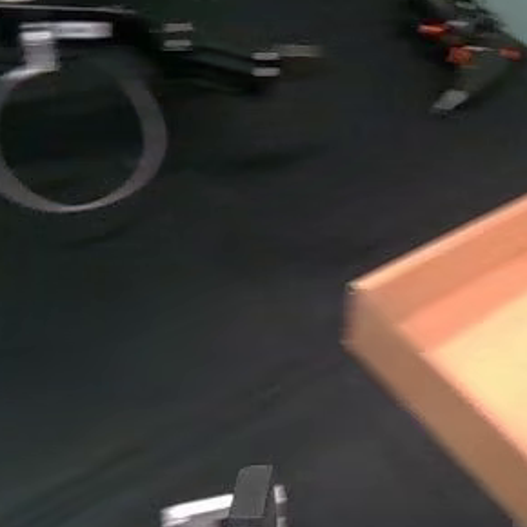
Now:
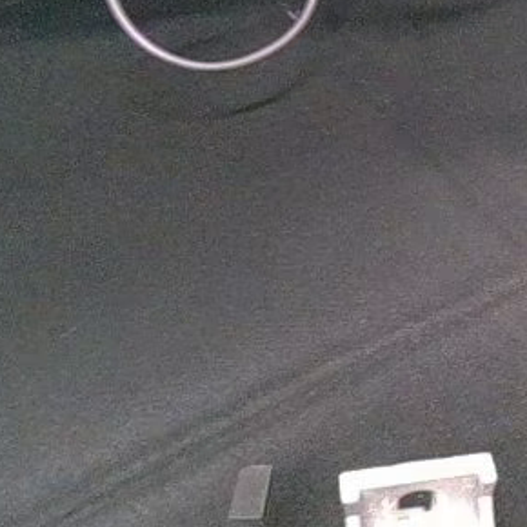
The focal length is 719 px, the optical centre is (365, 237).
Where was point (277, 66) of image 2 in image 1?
[125, 204]
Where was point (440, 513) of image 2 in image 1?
out of view
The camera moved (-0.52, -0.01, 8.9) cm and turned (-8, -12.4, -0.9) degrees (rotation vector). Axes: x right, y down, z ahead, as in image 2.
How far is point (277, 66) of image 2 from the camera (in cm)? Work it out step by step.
In image 1: (125, 204)
Lens distortion: small
Corrected for the turn = (125, 204) rotated by (8, 12.4, 0.9) degrees = (288, 103)
Shift in y = 103 − 66 = 37 px
Pixels from centre = 103 − 237 = -134 px
Depth = (focal length × move down − pixels from centre × move ahead) ÷ shift = (719 × (-0.01) − (-134) × 8.9) ÷ 37 = (-7.19 − (-1192.6)) ÷ 37 = 1185.41 ÷ 37 = 32.0 cm
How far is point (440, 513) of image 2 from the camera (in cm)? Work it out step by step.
In image 1: out of view, so can't triangulate
Depth by eye ≈ 18.1 cm
